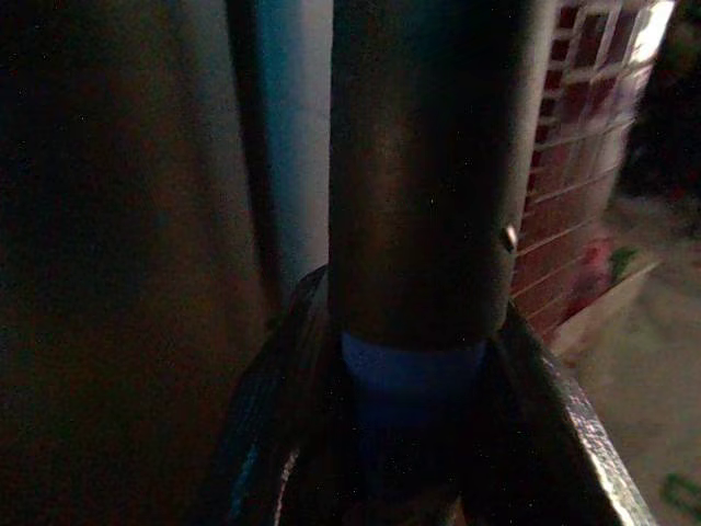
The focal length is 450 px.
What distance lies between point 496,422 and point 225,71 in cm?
48.6

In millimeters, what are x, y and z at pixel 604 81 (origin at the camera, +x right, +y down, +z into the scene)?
(174, -123, 307)

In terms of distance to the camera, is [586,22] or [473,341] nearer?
[473,341]

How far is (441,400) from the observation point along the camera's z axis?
6.3 cm

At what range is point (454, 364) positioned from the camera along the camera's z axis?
0.06m

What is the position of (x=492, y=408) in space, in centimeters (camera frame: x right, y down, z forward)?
(2.0, 2.1, 6.4)

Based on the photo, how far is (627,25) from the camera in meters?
0.29

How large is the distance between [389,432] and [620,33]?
331 mm

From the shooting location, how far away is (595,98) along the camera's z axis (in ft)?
1.02

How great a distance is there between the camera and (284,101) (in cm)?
56.7

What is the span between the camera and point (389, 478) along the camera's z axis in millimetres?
68

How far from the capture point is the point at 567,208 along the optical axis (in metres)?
0.36

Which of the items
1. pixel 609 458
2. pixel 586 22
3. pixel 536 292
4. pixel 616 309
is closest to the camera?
pixel 609 458

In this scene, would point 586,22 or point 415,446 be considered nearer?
point 415,446

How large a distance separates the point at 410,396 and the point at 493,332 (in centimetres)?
1.5

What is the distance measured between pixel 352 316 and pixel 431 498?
3.3 centimetres

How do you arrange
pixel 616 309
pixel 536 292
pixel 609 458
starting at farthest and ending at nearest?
pixel 616 309
pixel 536 292
pixel 609 458

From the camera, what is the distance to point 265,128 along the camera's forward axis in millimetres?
568

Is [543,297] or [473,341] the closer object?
[473,341]

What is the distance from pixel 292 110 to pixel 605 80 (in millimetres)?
364

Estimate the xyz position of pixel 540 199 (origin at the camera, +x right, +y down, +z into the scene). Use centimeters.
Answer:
(14.0, -4.4, 33.0)

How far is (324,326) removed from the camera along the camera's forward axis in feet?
0.22
